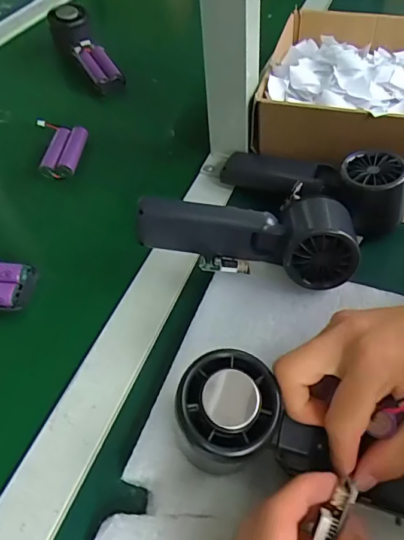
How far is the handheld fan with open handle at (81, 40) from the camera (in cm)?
60.1
